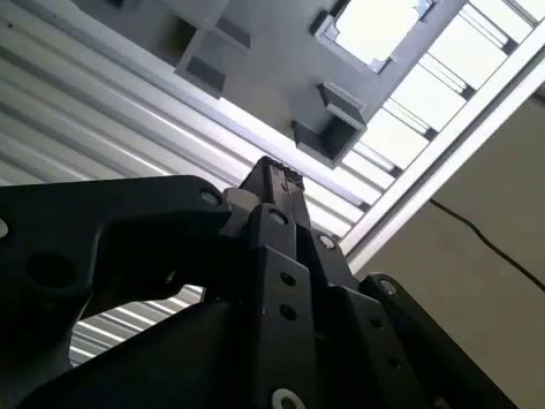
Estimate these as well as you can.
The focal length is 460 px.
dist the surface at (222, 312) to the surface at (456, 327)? Roughly 177.2 cm
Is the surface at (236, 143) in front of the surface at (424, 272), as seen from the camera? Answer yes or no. Yes
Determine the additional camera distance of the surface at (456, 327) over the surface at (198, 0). Roughly 150.0 cm
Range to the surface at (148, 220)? Roughly 8.9 cm
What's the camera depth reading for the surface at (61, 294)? Roughly 6.5 cm
